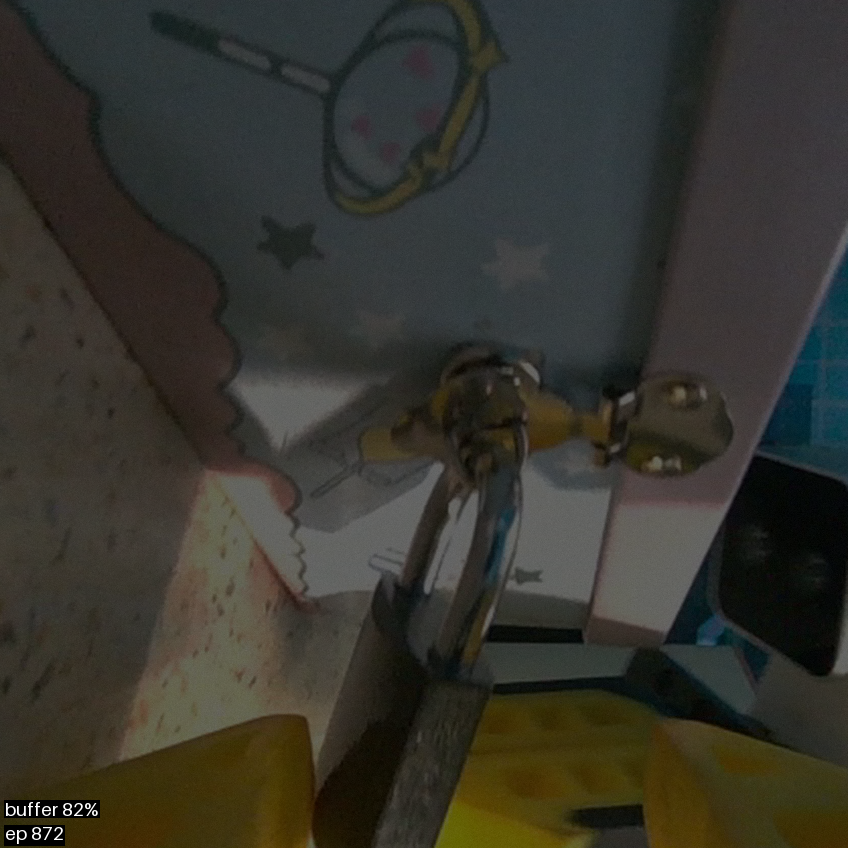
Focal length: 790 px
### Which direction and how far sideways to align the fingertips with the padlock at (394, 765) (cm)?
Should be 0.8 cm left.

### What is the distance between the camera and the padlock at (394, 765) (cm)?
Its depth is about 7.6 cm.

